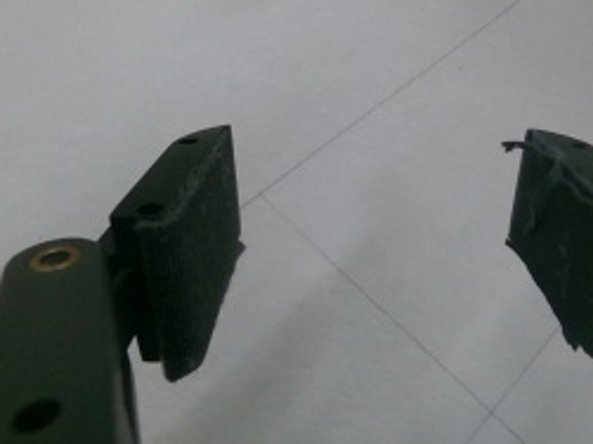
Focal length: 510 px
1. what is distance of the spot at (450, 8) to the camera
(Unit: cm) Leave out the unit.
21.0
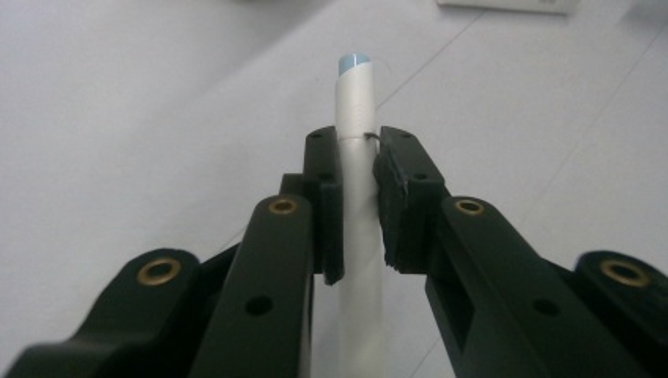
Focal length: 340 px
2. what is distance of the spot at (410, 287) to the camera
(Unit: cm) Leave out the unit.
14.8
